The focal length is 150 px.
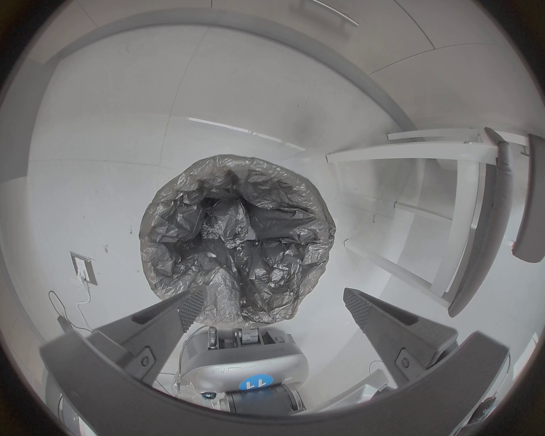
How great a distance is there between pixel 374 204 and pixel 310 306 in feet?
1.77

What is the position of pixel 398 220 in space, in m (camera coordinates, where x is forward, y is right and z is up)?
(0.655, 0.700, -0.013)

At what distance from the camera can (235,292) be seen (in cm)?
19.2

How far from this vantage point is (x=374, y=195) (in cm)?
53.5

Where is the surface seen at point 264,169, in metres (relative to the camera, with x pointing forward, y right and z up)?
(0.140, -0.008, 0.048)

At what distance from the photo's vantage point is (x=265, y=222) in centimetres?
21.4

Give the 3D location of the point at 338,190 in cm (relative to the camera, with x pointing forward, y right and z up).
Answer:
(47.1, 22.7, 9.6)

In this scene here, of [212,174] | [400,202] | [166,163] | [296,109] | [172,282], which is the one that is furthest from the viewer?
[400,202]

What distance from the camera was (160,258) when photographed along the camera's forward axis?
134 millimetres

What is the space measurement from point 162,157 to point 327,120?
48.1 cm

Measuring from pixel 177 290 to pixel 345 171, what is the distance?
542 mm

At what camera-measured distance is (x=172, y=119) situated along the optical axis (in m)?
0.28

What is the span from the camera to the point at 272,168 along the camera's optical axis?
0.14 metres

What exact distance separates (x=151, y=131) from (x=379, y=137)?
2.539ft

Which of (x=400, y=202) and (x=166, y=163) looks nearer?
(x=166, y=163)

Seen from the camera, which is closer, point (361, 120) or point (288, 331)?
point (361, 120)

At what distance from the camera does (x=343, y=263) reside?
0.59 m

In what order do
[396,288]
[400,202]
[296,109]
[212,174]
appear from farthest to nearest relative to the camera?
1. [396,288]
2. [400,202]
3. [296,109]
4. [212,174]

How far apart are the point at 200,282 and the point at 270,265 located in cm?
10.4

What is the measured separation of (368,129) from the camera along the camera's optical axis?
442 mm

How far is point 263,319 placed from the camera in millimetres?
190

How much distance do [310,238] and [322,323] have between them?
0.80 meters

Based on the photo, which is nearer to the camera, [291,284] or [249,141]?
[291,284]
